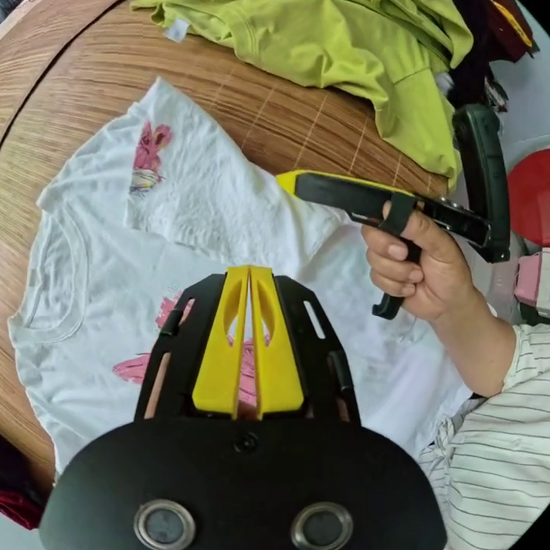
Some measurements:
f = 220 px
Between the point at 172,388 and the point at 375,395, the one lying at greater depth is the point at 375,395.
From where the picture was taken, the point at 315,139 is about thirty-three centimetres away.
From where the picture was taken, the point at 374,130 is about thirty-four centimetres away.
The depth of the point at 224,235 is twenty-nine centimetres.
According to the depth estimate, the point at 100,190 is twenty-six centimetres from the camera.
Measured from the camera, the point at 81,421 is twenty-eight centimetres away.
